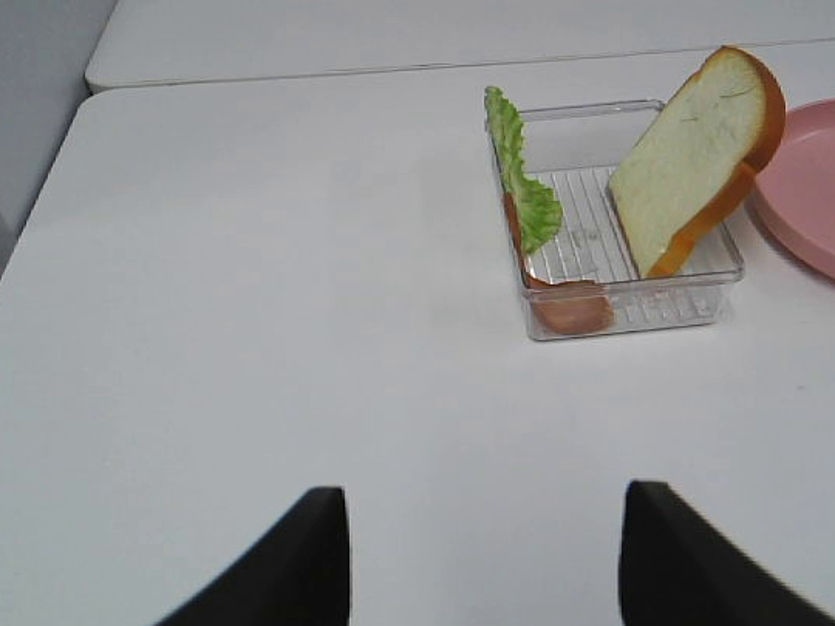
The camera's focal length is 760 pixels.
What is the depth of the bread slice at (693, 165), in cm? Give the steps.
True size ≈ 13.3 cm
Edges: (630, 243), (769, 73)
Apparent size = sqrt((769 - 630)^2 + (243 - 73)^2) = 220 px
Depth = focal length * true size / apparent size = 760 * 13.3 / 220 = 45.9 cm
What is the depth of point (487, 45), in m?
0.73
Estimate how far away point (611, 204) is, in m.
0.57
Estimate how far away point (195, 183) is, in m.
0.59
